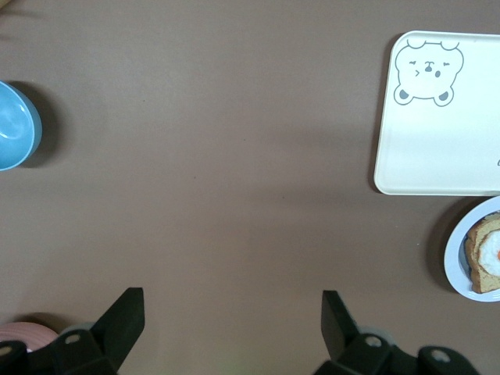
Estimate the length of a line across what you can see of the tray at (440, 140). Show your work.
Actual span ≈ 27.1 cm
Edge pixels: (436, 195), (438, 33)
Span in the image = √((438 − 436)² + (195 − 33)²) = 162 px
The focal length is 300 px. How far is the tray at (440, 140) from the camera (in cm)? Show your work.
Depth = focal length × actual span ÷ span in the image = 300 × 27.1 ÷ 162 = 50.2 cm
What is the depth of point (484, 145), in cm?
53.2
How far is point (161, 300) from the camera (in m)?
0.575
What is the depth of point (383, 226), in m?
0.563
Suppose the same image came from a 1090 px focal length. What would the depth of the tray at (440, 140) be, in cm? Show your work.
Depth = focal length × actual span ÷ span in the image = 1090 × 27.1 ÷ 162 = 182.3 cm
